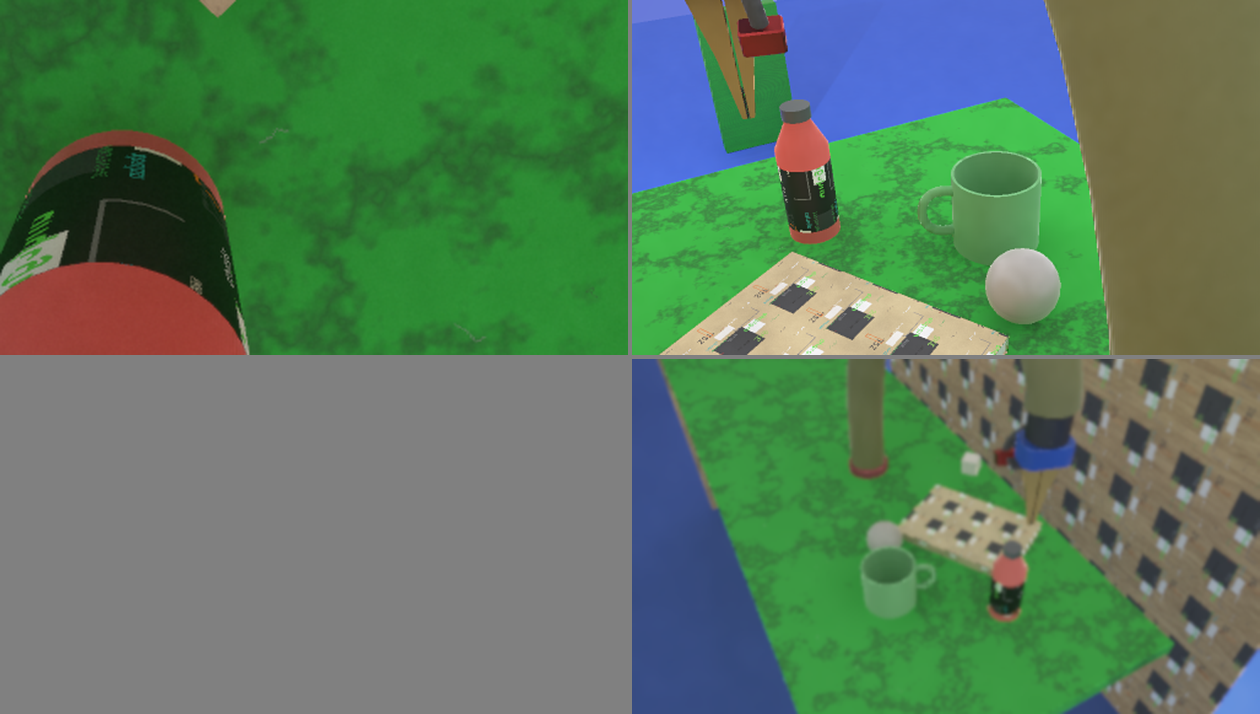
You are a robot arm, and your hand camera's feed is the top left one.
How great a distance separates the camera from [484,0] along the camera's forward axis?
0.810 ft

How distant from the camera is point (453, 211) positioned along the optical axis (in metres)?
0.26

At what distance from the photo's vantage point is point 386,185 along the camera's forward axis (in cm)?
25.8

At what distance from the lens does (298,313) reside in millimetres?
266

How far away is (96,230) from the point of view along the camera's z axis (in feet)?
0.56

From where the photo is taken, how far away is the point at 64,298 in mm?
144

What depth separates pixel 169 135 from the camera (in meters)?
0.24

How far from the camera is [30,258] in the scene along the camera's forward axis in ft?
0.55
